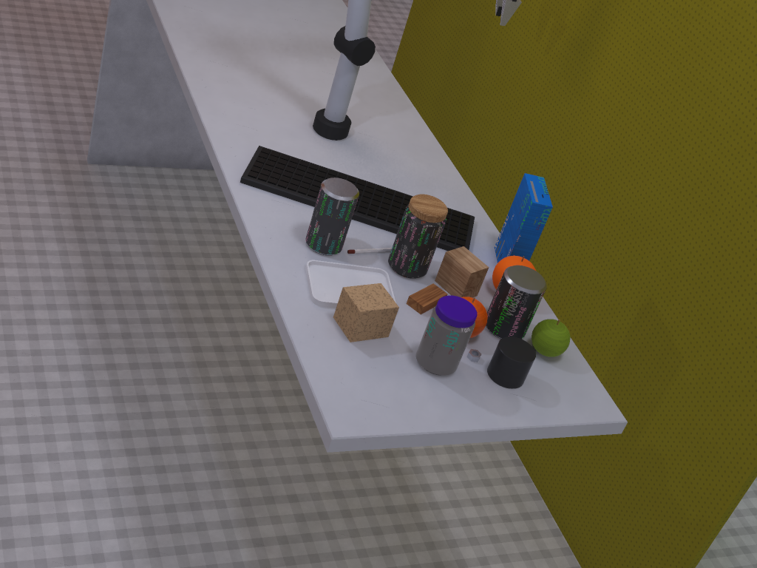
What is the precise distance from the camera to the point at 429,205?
1884 millimetres

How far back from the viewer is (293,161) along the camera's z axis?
2.110 m

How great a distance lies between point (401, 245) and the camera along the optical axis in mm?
1906

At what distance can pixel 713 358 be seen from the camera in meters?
2.090

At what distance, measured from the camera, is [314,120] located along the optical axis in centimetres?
225.8

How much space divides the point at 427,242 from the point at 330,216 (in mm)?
169

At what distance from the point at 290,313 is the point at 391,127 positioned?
725mm

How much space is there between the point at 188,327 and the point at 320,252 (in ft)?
3.036

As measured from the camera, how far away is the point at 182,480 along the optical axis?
2355 mm

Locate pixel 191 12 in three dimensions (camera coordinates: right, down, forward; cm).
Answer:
(-42.4, -61.6, 254.4)

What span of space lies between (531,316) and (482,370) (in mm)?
138

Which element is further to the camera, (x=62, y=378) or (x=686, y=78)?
(x=62, y=378)

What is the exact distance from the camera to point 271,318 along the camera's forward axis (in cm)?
286.6

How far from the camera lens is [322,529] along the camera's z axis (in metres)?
2.353

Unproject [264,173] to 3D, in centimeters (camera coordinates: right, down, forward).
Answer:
(-20.9, -20.2, 204.8)

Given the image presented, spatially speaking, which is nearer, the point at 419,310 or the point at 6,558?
the point at 419,310
